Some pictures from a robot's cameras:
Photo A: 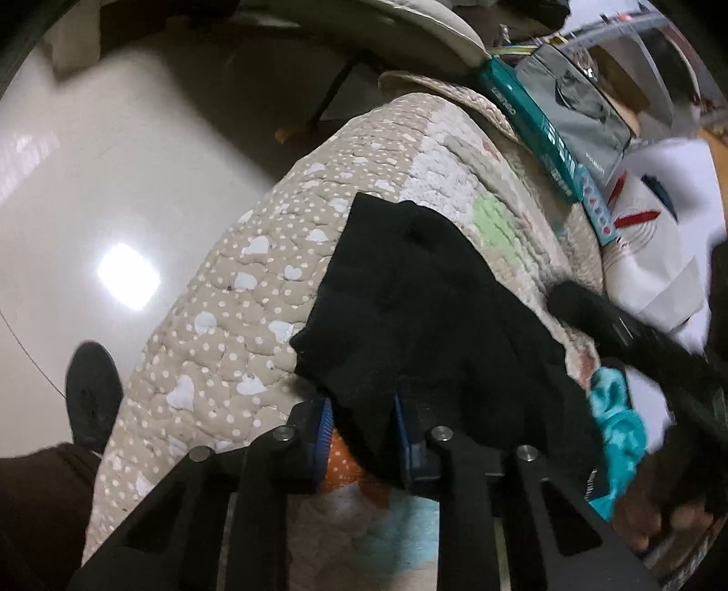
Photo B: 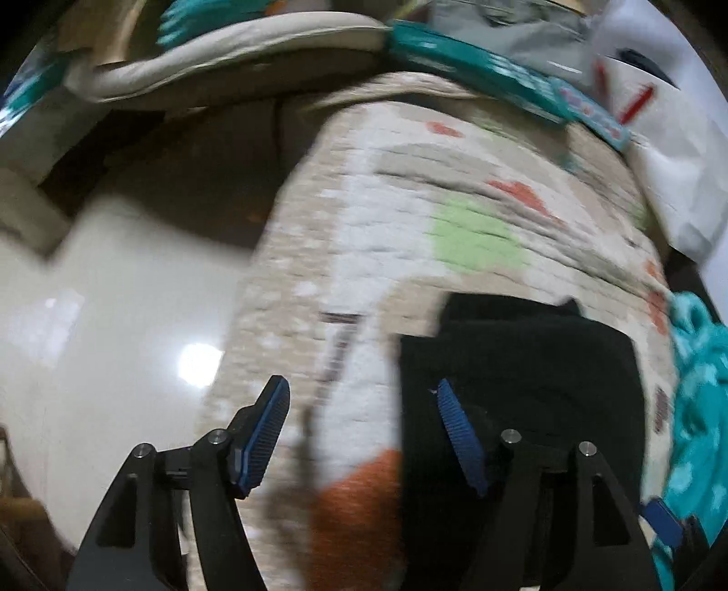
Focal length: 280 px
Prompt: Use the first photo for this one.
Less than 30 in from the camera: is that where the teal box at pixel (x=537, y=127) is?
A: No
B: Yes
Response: B

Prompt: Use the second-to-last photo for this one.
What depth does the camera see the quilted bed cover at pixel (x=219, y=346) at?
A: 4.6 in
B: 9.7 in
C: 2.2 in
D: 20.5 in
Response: A

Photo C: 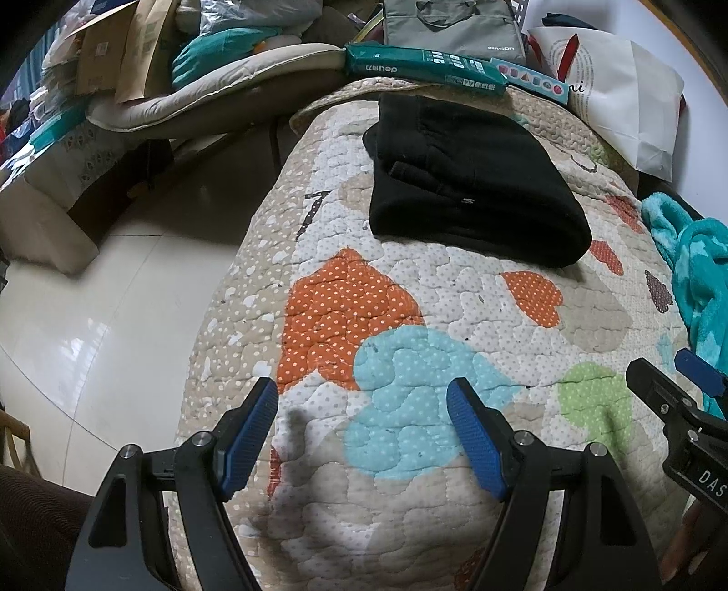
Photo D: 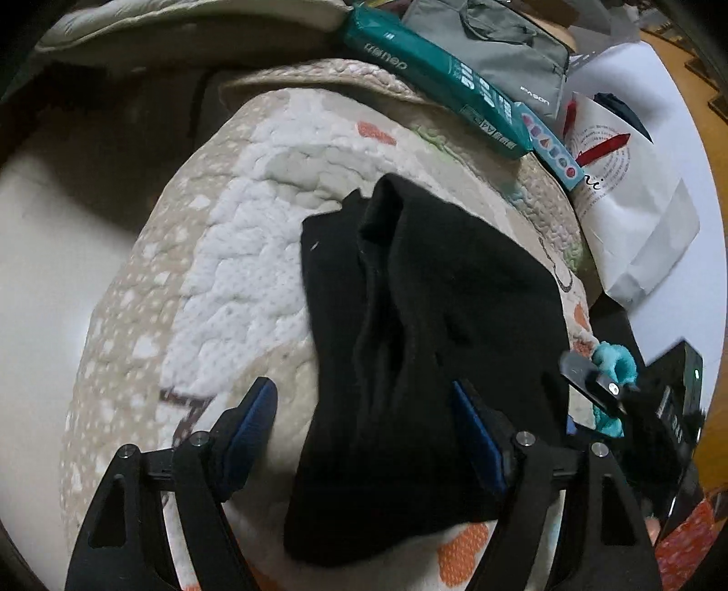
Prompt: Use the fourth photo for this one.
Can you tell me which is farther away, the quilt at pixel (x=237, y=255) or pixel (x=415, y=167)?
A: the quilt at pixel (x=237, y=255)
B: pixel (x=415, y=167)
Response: B

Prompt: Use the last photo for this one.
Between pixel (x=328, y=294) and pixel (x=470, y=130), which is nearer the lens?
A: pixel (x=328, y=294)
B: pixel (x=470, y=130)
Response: A

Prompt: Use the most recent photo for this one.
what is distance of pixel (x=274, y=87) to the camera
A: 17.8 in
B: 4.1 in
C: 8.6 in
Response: C

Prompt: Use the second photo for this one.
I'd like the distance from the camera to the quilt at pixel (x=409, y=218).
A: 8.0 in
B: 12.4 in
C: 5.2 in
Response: A

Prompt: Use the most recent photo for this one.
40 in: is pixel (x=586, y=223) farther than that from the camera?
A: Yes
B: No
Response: B

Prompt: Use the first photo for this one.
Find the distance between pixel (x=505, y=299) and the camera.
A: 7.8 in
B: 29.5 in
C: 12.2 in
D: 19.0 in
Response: A

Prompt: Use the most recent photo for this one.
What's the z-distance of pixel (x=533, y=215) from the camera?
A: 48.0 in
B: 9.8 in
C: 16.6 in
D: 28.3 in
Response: C

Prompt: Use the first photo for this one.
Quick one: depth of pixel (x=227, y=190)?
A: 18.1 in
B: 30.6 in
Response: A

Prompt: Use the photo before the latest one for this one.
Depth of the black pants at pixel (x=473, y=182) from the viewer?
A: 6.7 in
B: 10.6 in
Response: A

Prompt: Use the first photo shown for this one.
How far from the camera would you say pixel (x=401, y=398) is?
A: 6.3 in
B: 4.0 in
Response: B

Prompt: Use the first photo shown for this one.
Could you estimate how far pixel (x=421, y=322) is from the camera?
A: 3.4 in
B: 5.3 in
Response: B

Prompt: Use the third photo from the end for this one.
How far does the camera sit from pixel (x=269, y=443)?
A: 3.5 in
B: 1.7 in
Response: A

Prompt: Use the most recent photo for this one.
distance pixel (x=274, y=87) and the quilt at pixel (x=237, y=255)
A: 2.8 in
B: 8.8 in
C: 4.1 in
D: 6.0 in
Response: B

